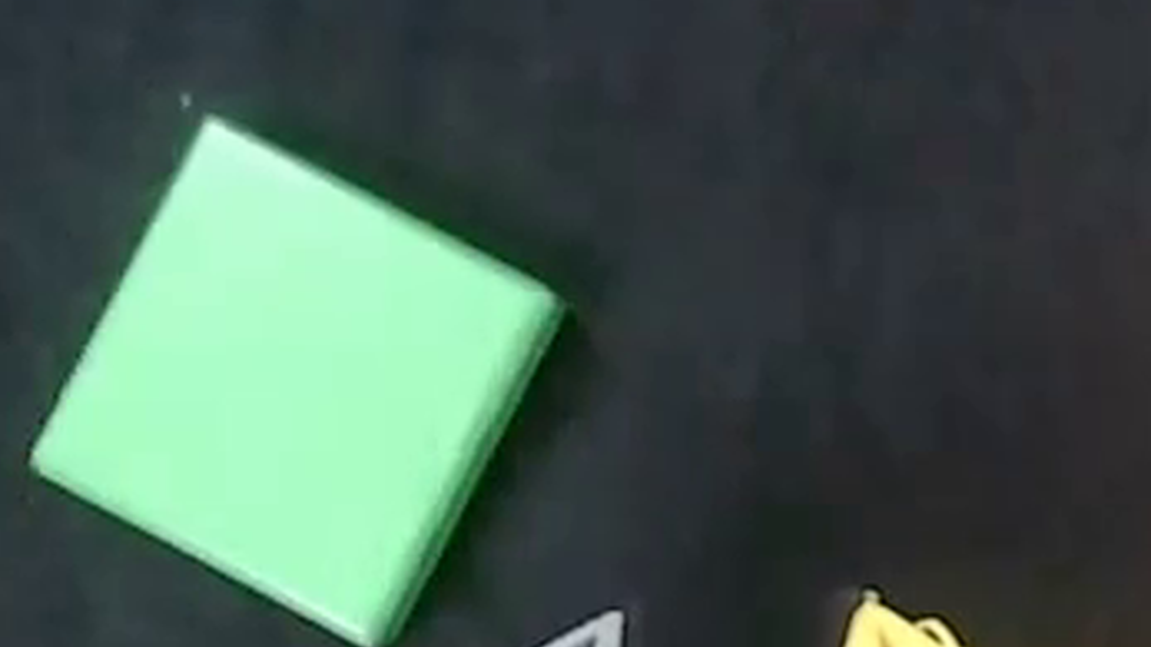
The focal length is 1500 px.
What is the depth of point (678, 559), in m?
0.140
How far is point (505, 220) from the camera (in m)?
0.140
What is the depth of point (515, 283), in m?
0.130
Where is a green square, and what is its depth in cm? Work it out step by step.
Position in the image: (296, 386)
Endpoints: (116, 290), (474, 477)
Span in the image = sqrt((474 - 116)**2 + (477 - 290)**2) = 404 px
Physical span ~ 3.5 cm
Distance from the camera = focal length * physical span / span in the image = 1500 * 3.5 / 404 = 13.0 cm
